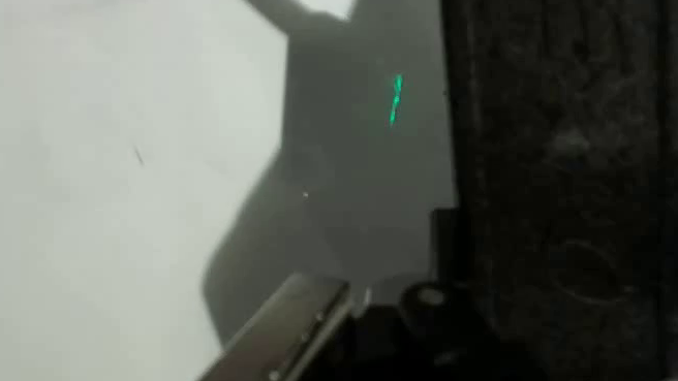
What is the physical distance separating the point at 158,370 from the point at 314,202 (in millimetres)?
65

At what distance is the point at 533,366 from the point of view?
9.6cm

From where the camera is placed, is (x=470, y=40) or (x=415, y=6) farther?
(x=415, y=6)

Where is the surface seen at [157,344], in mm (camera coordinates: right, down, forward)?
(-51, 44, 227)

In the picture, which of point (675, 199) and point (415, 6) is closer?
point (675, 199)

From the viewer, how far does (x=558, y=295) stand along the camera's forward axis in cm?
15.5

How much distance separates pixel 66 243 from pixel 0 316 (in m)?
0.03

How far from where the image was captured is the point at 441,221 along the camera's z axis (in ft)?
0.49

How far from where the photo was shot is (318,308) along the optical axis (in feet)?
0.38

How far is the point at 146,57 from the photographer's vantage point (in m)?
0.25

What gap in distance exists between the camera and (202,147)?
0.24m

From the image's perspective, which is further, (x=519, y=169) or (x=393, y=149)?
(x=393, y=149)

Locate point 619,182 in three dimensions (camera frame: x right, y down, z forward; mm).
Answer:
(57, -2, 148)

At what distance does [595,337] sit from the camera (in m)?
0.15

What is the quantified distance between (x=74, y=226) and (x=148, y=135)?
0.111ft

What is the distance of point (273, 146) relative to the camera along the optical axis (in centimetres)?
24.0

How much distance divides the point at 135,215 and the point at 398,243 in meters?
0.08

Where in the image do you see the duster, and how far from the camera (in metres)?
(569, 64), 0.144 metres
